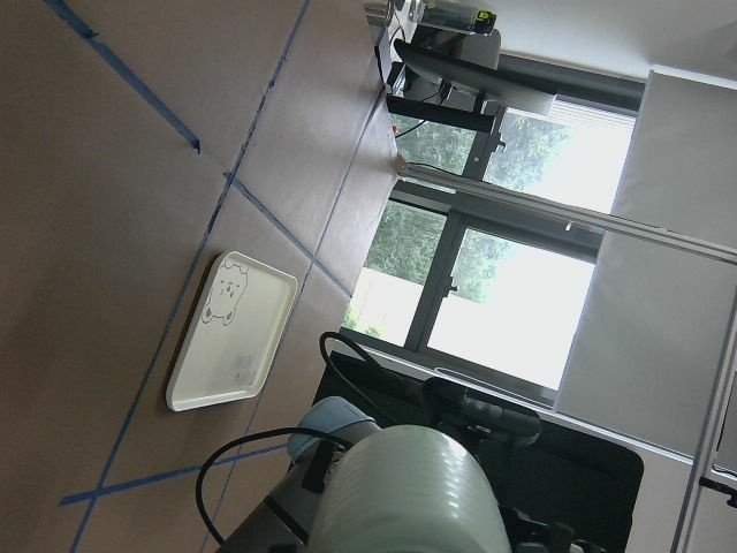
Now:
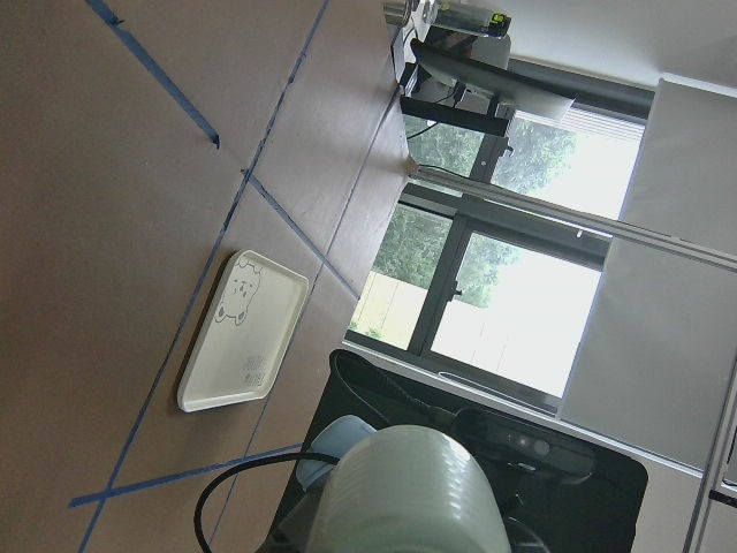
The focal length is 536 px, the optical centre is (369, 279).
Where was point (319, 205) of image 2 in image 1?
[306, 205]
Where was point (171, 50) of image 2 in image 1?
[146, 59]
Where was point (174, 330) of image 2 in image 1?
[160, 331]
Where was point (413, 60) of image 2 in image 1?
[400, 60]
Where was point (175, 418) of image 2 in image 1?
[165, 418]
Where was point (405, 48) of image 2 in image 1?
[391, 49]
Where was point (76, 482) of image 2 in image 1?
[66, 481]
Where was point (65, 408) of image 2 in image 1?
[52, 409]
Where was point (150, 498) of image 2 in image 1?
[142, 496]
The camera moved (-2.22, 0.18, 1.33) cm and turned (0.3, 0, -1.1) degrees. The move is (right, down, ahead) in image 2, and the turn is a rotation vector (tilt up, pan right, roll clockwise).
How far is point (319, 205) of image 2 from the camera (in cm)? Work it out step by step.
In image 1: (306, 205)
Lens distortion: small
Without the rotation = (306, 205) rotated by (-0.3, 0, 1.1) degrees = (307, 207)
Disparity in x = 307 - 319 = -12 px
Pixels from centre = 307 - 369 = -62 px
Depth = (focal length · move right - pixels from centre · move ahead) / disparity = (536 · (-2.22) - (-62) · 1.33) / (-12) = (-1189.92 - (-82.46)) / (-12) = -1107.46 / (-12) = 92.3 cm
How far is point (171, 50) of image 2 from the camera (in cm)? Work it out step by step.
In image 1: (146, 59)
Lens distortion: small
Without the rotation = (146, 59) rotated by (-0.3, 0, 1.1) degrees = (151, 58)
Disparity in x = 151 - 171 = -20 px
Pixels from centre = 151 - 369 = -218 px
Depth = (focal length · move right - pixels from centre · move ahead) / disparity = (536 · (-2.22) - (-218) · 1.33) / (-20) = (-1189.92 - (-289.94)) / (-20) = -899.98 / (-20) = 45.0 cm
